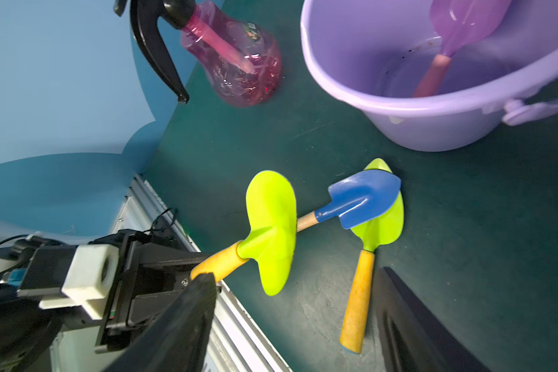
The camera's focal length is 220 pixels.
1. Is the strip of image to the left of the bucket near (371, 42) wider than the strip to its right?
[1] yes [2] no
[1] yes
2. If this photo were cropped to just its left half, would most of the bucket near (371, 42) survive the crop?
[1] no [2] yes
[1] no
